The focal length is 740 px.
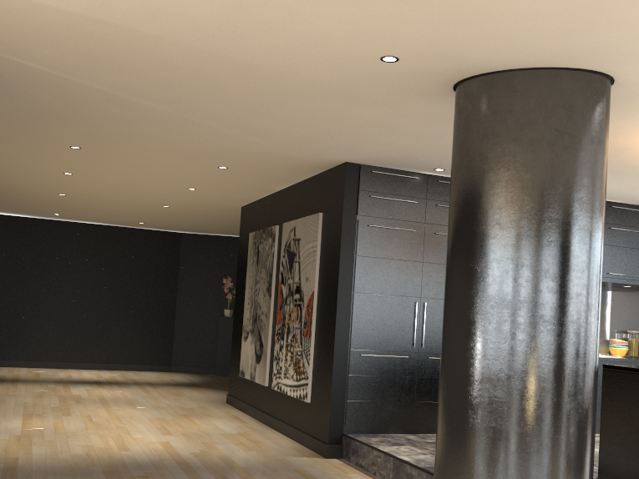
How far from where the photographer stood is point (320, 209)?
7404mm

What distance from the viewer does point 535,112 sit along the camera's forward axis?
4.08 m

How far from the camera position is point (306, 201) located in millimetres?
7805

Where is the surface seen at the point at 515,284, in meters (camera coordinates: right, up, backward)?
(1.07, -0.25, -4.00)

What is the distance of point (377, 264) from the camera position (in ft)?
22.7

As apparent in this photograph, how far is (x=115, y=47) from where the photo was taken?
425 centimetres

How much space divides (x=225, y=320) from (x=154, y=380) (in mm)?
2069

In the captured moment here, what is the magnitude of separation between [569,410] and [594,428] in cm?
23

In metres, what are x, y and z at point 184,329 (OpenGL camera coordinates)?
(-2.64, -1.75, -14.36)

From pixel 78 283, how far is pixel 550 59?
11489 mm

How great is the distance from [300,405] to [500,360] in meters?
3.75

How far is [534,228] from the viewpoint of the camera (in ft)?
13.2

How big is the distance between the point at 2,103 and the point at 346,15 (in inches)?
128

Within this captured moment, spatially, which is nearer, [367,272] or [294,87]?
[294,87]

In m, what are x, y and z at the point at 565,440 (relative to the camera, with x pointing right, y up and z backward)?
(1.31, -1.07, -3.87)

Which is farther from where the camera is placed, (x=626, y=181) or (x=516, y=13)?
(x=626, y=181)

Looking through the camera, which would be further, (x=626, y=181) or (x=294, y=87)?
(x=626, y=181)

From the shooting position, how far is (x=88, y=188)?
961cm

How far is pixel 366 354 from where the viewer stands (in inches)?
268

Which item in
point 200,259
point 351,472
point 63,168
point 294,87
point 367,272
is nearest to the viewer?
point 294,87

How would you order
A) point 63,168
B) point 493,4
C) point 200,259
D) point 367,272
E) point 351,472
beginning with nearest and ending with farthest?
point 493,4
point 351,472
point 367,272
point 63,168
point 200,259

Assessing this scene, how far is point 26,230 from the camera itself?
13527 millimetres

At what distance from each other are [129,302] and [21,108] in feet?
28.6
